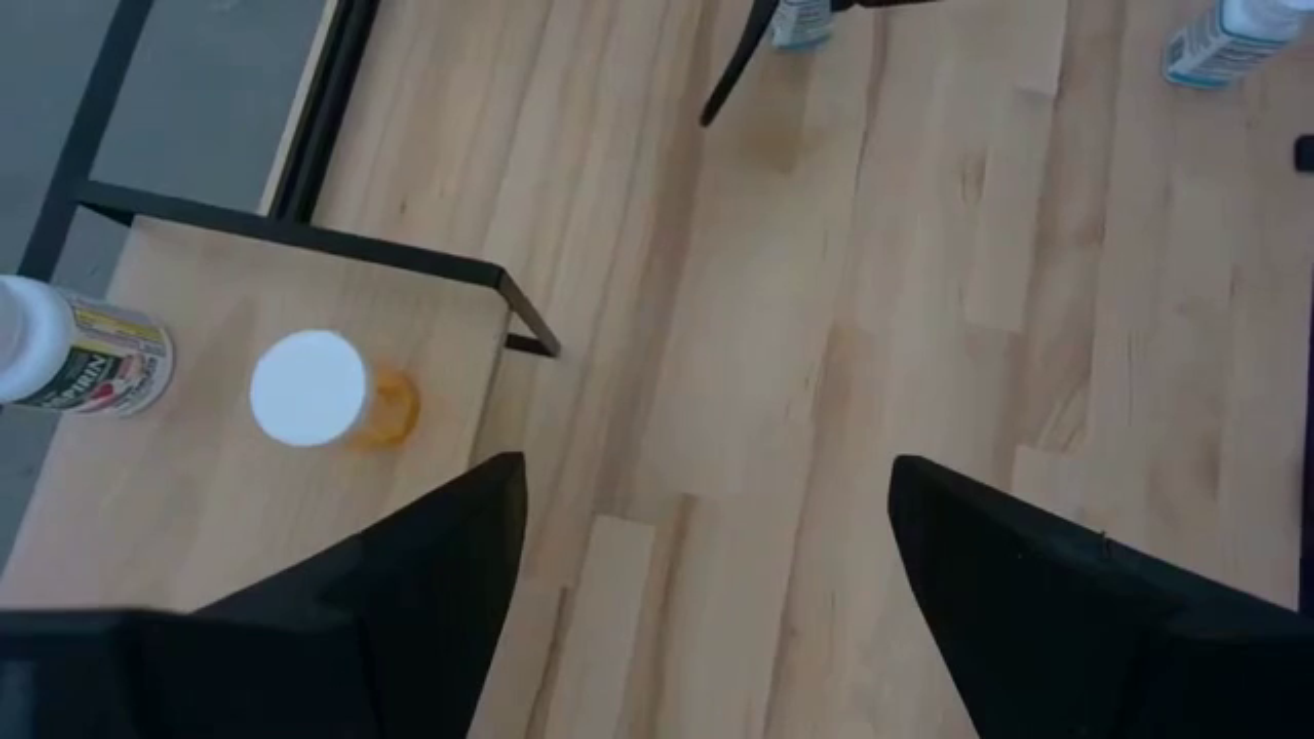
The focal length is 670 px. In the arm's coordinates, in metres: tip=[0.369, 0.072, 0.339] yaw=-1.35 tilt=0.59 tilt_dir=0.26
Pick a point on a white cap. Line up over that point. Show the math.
White cap: pixel (313, 393)
Where the gripper would land: (692, 527)
Gap right in the picture ≈ -0.144 m
Gap up in the picture ≈ 0.046 m
Picture right, in the arm's axes = (cos(yaw), sin(yaw)) = (cos(-1.35), sin(-1.35)) = (0.219, -0.976)
Picture up, in the arm's axes = (-sin(yaw), cos(yaw)) = (0.976, 0.219)
Move = gap right × picture right + gap up × picture up = -0.144 × (0.219, -0.976) + 0.046 × (0.976, 0.219) = (0.013, 0.151) m
Goal = tip + move = (0.369, 0.072) + (0.013, 0.151) = (0.382, 0.223) m
Distance to move = √(0.013² + 0.151²) = 0.152 m
Lined up to begin with (within 0.02 m)? 0.152 ≥ 0.02, so no
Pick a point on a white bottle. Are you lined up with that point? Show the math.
White bottle: pixel (85, 349)
Where the gripper would land: (692, 527)
Gap right in the picture ≈ -0.248 m
Gap up in the picture ≈ 0.068 m
Picture right, in the arm's axes = (cos(yaw), sin(yaw)) = (cos(-1.35), sin(-1.35)) = (0.219, -0.976)
Picture up, in the arm's axes = (-sin(yaw), cos(yaw)) = (0.976, 0.219)
Move = gap right × picture right + gap up × picture up = -0.248 × (0.219, -0.976) + 0.068 × (0.976, 0.219) = (0.012, 0.257) m
Goal = tip + move = (0.369, 0.072) + (0.012, 0.257) = (0.381, 0.329) m
Distance to move = √(0.012² + 0.257²) = 0.257 m
Lined up (within 0.02 m)? 0.257 ≥ 0.02, so no
